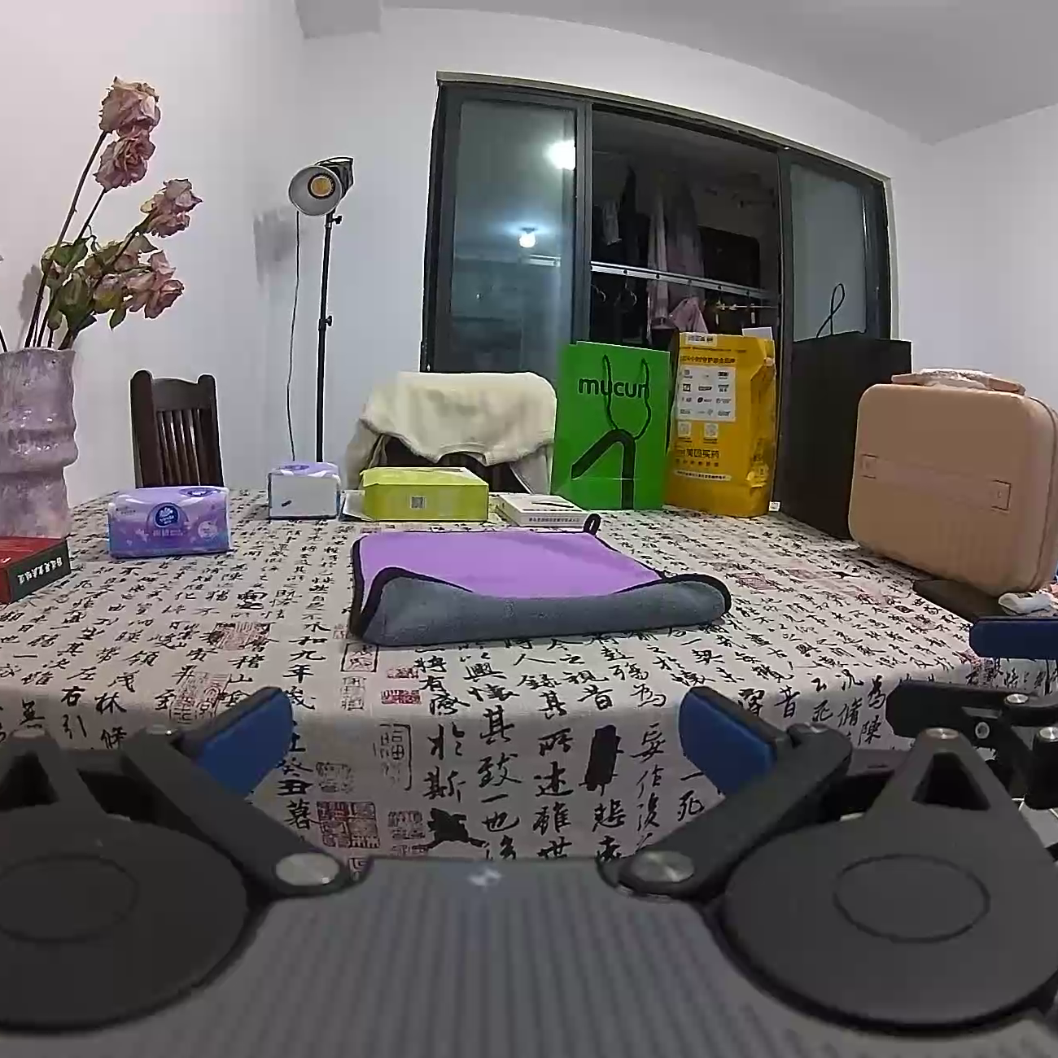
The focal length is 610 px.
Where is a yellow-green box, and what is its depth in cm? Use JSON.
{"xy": [423, 492], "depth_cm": 80.3}
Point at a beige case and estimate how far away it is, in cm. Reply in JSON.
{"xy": [953, 481], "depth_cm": 54.9}
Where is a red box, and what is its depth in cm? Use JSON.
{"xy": [2, 565], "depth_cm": 40.3}
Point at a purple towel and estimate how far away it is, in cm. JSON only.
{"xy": [507, 570], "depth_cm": 57.6}
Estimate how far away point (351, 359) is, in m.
2.15
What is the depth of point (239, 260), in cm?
163.9
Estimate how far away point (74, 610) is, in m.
0.41
